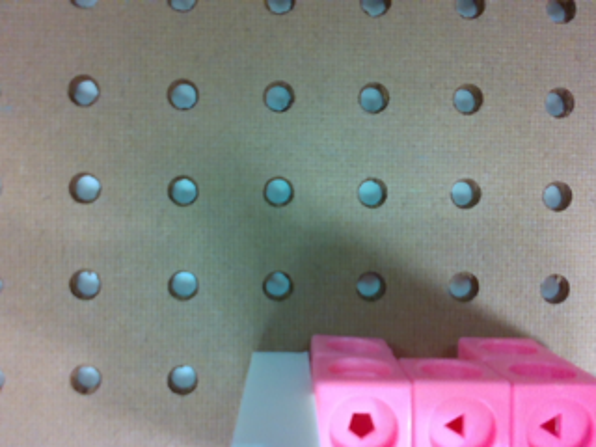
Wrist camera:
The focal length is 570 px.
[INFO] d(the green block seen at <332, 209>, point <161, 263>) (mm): no green block in this image
